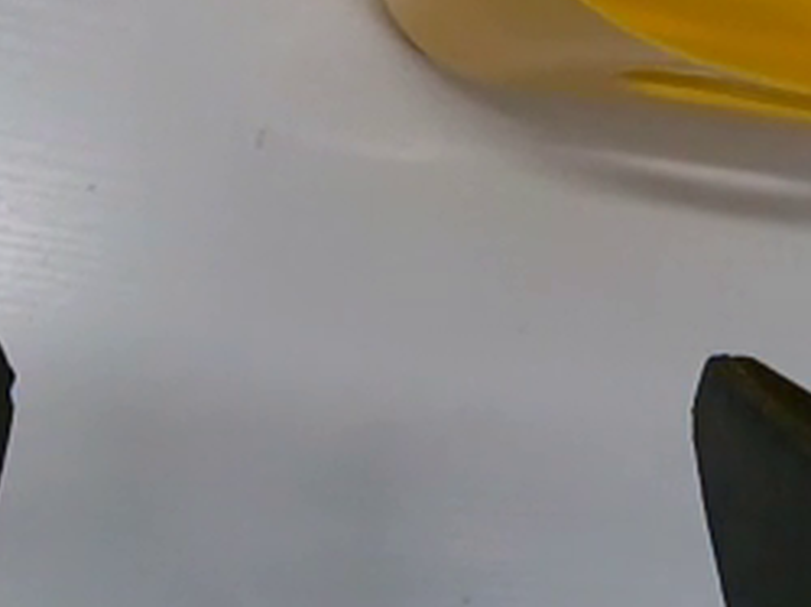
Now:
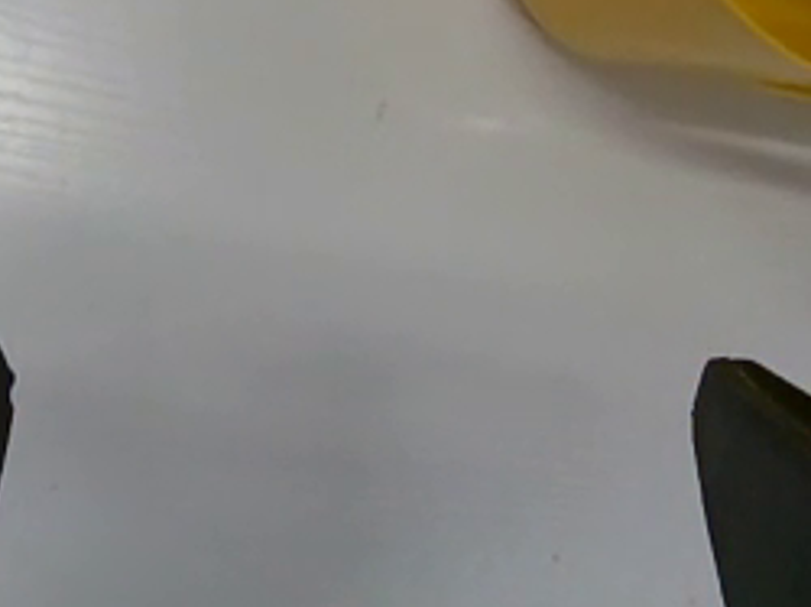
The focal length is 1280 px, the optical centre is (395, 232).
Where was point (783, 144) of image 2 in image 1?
[687, 162]
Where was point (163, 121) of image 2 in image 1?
[35, 155]
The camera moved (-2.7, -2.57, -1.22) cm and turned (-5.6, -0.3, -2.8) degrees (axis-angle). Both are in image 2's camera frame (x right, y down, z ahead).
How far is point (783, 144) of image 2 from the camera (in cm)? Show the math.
Match in image 1: (687, 162)
Lens distortion: small
Corrected for the turn = (687, 162) rotated by (5.6, 0.3, 2.8) degrees = (703, 50)
Shift in y = 50 - 144 = -94 px
Pixels from centre = 50 - 232 = -182 px
Depth = (focal length · move down - pixels from centre · move ahead) / shift = (1280 · (-2.57) - (-182) · (-1.22)) / (-94) = (-3289.6 - 222.04) / (-94) = -3511.64 / (-94) = 37.4 cm
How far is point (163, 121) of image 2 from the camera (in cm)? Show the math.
Match in image 1: (35, 155)
Lens distortion: small
Corrected for the turn = (35, 155) rotated by (5.6, 0.3, 2.8) degrees = (45, 11)
Shift in x = 45 - 163 = -118 px
Pixels from centre = 45 - 395 = -350 px
Depth = (focal length · move right - pixels from centre · move ahead) / shift = (1280 · (-2.7) - (-350) · (-1.22)) / (-118) = (-3456 - 427) / (-118) = -3883 / (-118) = 32.9 cm
